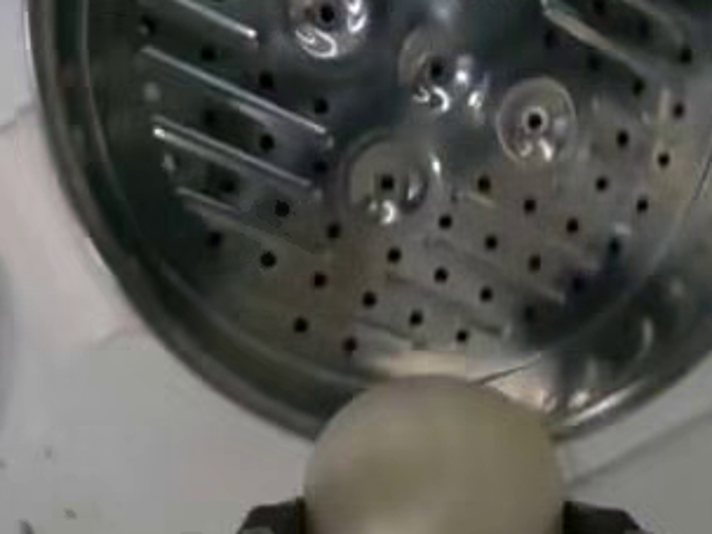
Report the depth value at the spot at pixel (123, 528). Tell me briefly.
From the viewpoint of this photo, the spot at pixel (123, 528) is 20.0 inches away.

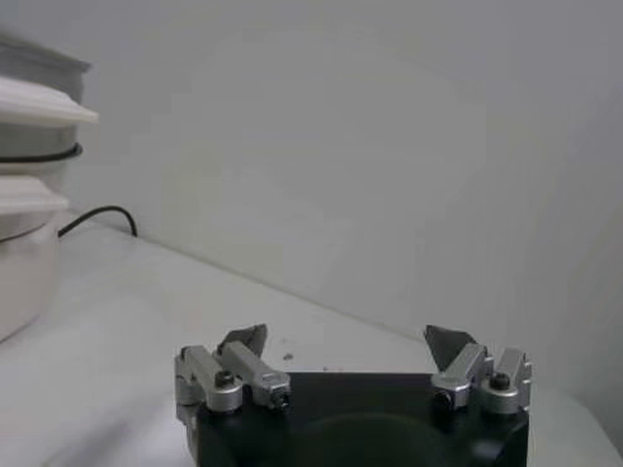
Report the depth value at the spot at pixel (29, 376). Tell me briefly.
From the viewpoint of this photo, the spot at pixel (29, 376) is 12.0 inches away.

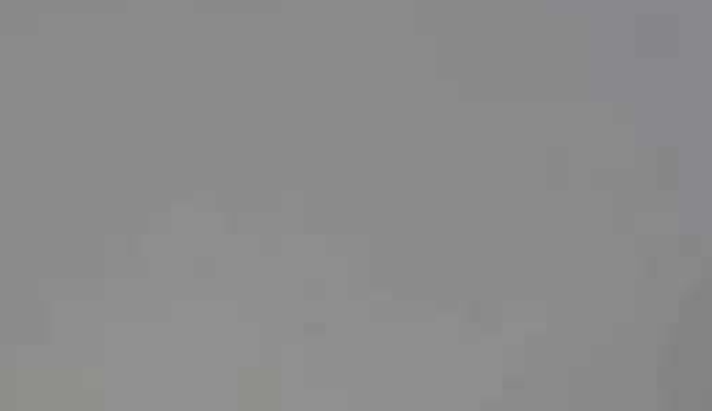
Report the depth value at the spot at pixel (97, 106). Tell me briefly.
From the viewpoint of this photo, the spot at pixel (97, 106) is 22.6 inches away.

